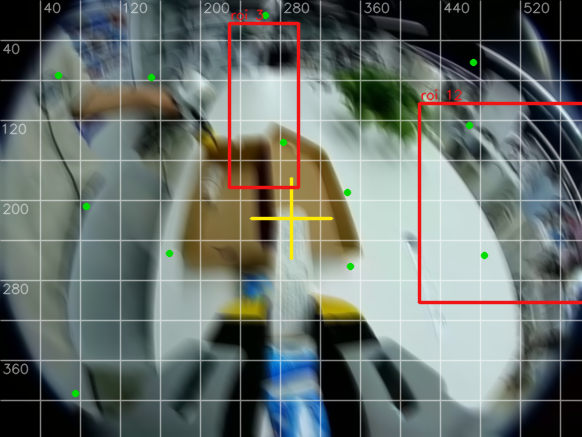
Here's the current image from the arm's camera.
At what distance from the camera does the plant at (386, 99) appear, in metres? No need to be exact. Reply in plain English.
Estimated at 0.48 m.
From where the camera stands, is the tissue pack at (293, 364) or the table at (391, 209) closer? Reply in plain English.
I'd say the tissue pack.
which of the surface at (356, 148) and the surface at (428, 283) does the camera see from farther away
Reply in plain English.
The surface at (356, 148) sits farther back.
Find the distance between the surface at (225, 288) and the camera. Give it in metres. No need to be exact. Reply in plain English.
It's 0.31 m away.
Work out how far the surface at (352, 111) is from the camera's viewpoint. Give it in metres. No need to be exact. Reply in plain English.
About 0.62 m.
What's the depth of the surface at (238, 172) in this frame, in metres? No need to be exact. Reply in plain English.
0.48 m.
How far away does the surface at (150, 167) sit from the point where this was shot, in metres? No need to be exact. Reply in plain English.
The depth is 1.55 m.
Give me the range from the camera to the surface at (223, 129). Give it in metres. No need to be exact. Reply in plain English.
Looks like 0.62 m.
